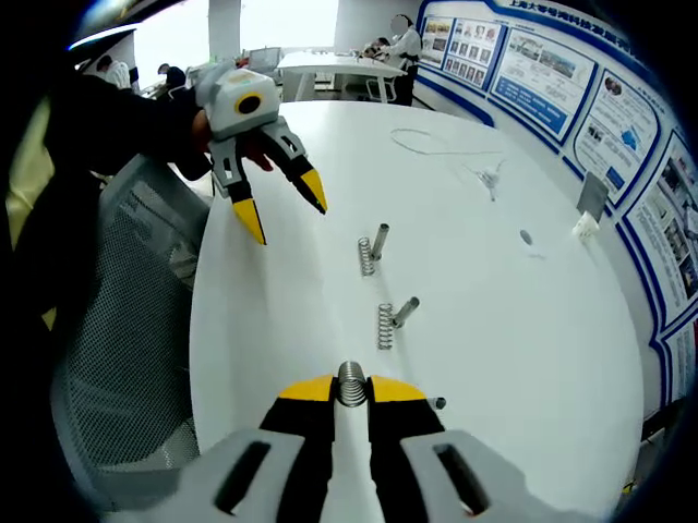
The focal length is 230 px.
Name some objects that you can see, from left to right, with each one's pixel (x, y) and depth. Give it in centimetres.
metal rod: [382, 233]; 26.0 cm
metal rod: [399, 319]; 24.1 cm
white table: [443, 260]; 31.5 cm

